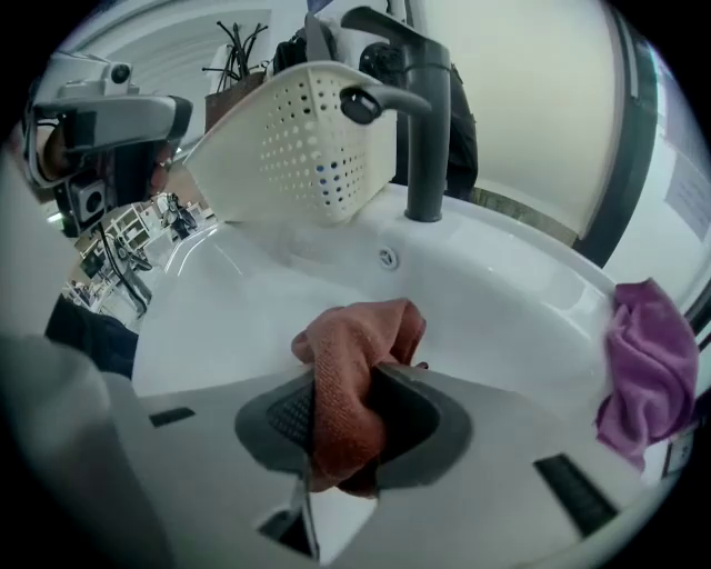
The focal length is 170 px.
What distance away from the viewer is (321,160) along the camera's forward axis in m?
0.125

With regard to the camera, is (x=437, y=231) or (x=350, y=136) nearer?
(x=350, y=136)

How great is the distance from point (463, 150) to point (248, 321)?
0.582 meters

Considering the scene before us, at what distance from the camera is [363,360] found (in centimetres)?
9.5

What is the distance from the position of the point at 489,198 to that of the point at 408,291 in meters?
0.974

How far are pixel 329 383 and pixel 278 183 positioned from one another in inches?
7.52

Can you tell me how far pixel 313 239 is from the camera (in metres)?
0.283

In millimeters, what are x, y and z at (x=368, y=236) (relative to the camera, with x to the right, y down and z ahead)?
(17, -55, 198)

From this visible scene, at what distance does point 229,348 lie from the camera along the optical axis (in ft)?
0.754

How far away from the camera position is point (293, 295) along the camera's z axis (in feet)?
0.943

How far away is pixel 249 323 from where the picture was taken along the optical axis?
0.256 m

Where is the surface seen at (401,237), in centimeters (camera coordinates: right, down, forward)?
(4.9, -4.6, 16.8)

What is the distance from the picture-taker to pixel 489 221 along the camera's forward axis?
0.523 ft

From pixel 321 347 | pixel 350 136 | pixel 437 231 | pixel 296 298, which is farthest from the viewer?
pixel 296 298

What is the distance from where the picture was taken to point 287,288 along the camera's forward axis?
29.7 cm

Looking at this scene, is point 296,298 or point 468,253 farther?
point 296,298

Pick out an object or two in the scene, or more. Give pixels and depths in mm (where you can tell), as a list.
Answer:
- cloth [356,373]
- basin [489,300]: 115 mm

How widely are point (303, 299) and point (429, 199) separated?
238 mm
